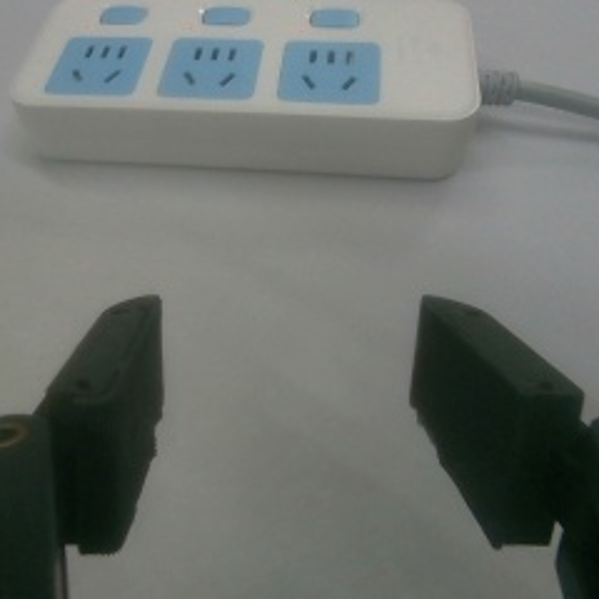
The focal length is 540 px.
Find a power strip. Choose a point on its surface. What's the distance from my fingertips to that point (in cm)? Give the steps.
Where the fingertips would meet: pixel (284, 330), depth ≈ 11.2 cm
Power strip: pixel (250, 86), depth ≈ 18.9 cm
Ahead = object depth − fingertip depth = 18.9 − 11.2 = 7.7 cm
Right of the fingertips ≈ -0.5 cm
Down from the fingertips ≈ -8.1 cm
Total distance = √(ahead² + right² + down²) = √(7.7² + (-0.5)² + (-8.1)²) = 11.2 cm
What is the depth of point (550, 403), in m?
0.07
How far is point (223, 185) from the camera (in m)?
0.21
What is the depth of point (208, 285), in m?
0.18
